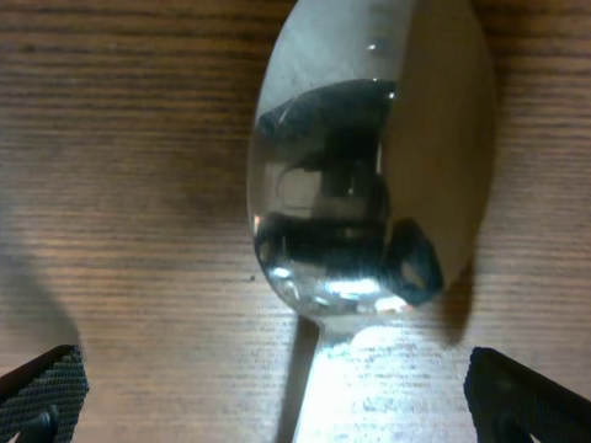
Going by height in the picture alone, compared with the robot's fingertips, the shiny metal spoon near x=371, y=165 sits higher.
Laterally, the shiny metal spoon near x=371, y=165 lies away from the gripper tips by 0.017 meters to the right.
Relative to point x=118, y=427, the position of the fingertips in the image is higher.
